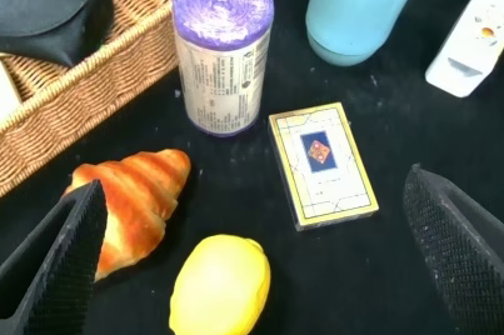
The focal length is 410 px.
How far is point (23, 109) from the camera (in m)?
0.28
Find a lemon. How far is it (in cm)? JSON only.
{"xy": [220, 294], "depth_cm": 24.6}
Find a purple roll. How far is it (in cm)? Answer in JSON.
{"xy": [223, 8], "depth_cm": 24.6}
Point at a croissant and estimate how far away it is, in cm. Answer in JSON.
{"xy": [143, 179], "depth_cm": 29.2}
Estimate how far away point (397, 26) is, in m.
0.39
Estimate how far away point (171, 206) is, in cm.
30.6
